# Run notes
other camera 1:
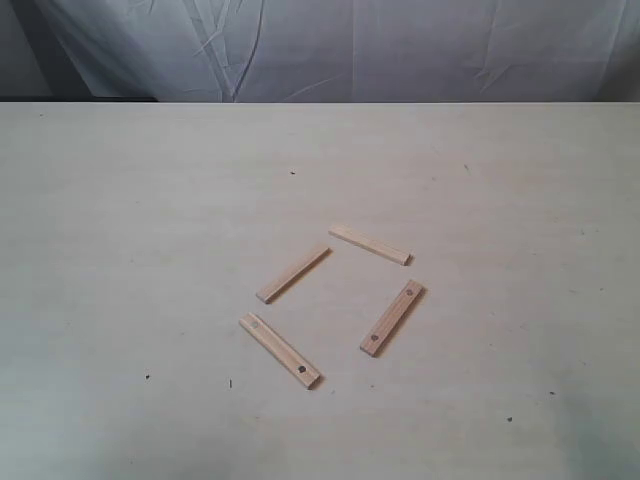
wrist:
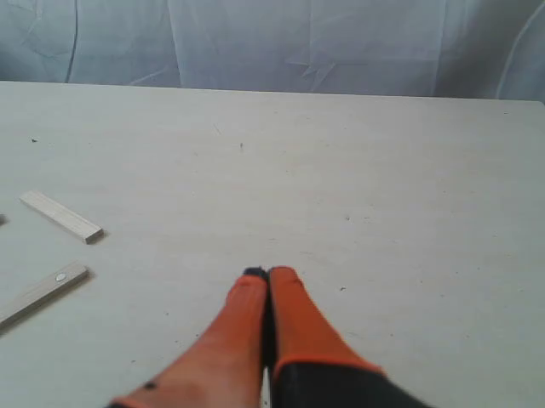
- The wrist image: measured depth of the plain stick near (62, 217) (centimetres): 41.6
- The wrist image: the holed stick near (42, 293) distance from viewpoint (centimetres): 33.9
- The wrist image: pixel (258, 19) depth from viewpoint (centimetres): 73.8
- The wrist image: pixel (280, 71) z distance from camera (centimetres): 78.3
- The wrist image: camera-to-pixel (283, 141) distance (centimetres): 54.5
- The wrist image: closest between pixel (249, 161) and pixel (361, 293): pixel (361, 293)
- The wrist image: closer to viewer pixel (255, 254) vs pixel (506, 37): pixel (255, 254)
